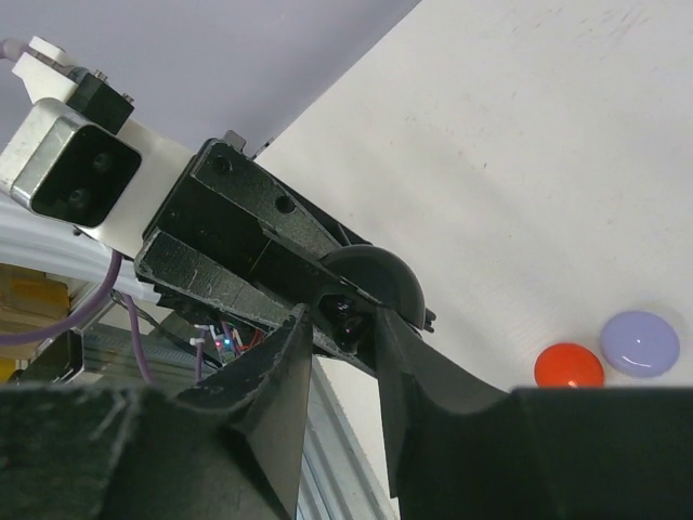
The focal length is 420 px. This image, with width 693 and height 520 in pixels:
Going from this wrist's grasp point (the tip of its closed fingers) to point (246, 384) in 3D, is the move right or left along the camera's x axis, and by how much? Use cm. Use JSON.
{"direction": "left", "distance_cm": 1.8}

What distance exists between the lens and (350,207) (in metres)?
0.521

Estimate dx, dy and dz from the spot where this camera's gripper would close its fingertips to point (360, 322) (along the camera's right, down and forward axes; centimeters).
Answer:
(0.6, 0.4, 0.7)

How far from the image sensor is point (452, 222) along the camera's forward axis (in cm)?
44.3

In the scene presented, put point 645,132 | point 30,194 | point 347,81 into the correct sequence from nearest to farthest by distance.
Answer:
point 30,194 < point 645,132 < point 347,81

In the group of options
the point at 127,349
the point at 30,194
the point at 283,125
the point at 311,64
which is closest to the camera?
the point at 30,194

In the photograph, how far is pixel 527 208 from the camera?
1.334 ft

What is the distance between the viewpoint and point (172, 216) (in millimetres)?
192

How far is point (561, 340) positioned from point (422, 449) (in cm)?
33.6

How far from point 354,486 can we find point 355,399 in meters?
0.079

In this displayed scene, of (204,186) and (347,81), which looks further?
(347,81)

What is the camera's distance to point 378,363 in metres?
0.129

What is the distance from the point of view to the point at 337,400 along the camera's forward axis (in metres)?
0.434

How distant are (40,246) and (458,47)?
1.659 feet

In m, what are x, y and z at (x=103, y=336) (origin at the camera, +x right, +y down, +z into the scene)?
(-0.461, 0.138, 0.787)

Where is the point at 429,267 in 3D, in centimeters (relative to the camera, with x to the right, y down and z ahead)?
(8.4, 0.4, 43.7)

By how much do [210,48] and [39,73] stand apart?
1.637 feet

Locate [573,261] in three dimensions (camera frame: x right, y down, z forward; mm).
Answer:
(198, -1, 368)

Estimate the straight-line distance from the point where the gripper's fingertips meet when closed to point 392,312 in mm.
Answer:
23

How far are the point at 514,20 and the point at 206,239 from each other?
489 mm

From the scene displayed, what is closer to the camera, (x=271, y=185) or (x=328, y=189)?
(x=271, y=185)

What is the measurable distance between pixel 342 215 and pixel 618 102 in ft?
1.012

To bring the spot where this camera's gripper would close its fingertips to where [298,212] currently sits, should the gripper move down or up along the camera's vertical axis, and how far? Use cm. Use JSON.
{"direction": "up", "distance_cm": 4.0}

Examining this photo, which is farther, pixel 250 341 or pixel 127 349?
pixel 127 349

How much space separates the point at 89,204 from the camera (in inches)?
7.03

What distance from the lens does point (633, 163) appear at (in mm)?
372

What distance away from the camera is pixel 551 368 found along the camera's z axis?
1.079 feet
